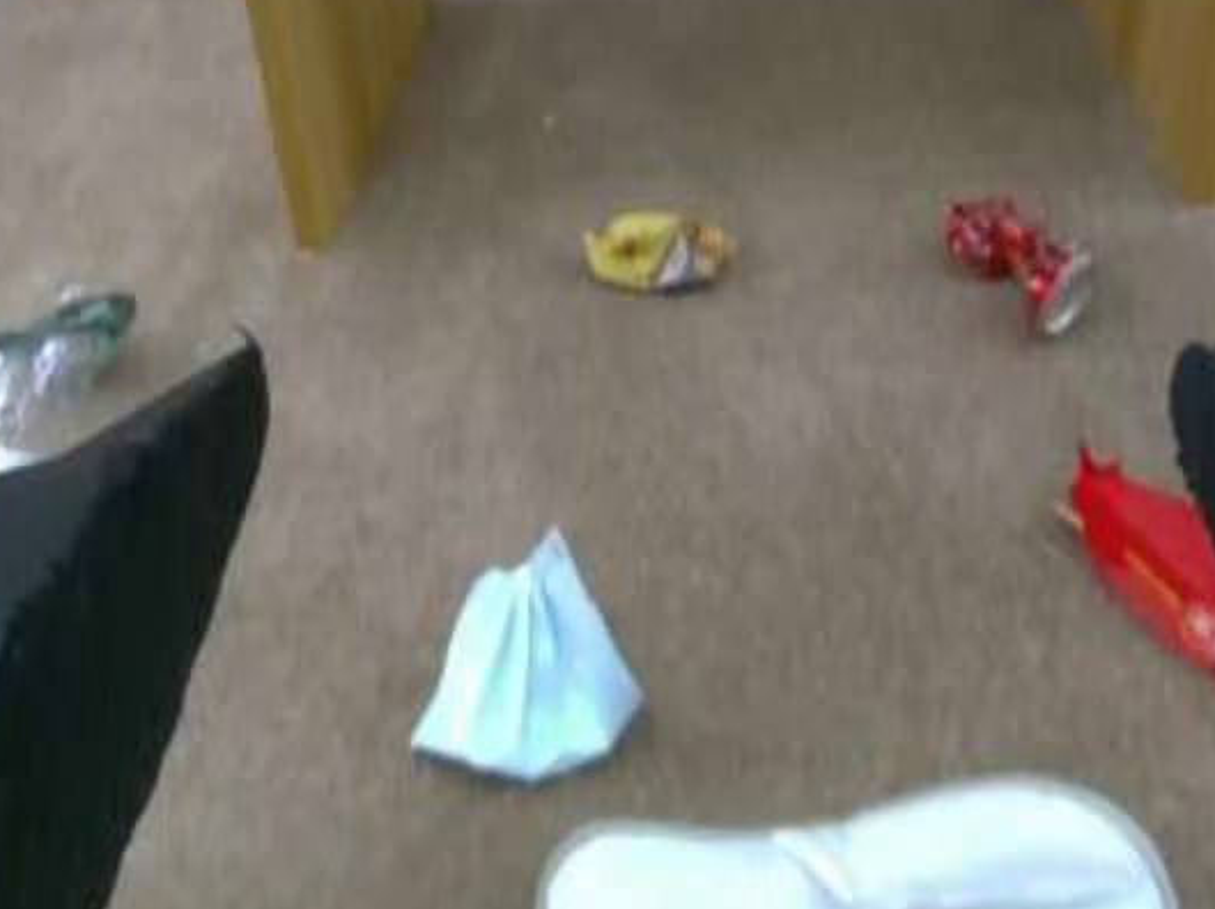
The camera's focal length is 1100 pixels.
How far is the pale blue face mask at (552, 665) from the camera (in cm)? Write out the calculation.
True size ≈ 10.4 cm
Edges: (456, 628), (640, 699)
Apparent size = √((640 - 456)² + (699 - 628)²) = 197 px
Depth = focal length · true size / apparent size = 1100 · 10.4 / 197 = 58.1 cm
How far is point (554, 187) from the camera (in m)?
0.902
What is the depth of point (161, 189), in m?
0.954
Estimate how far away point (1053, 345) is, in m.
0.715
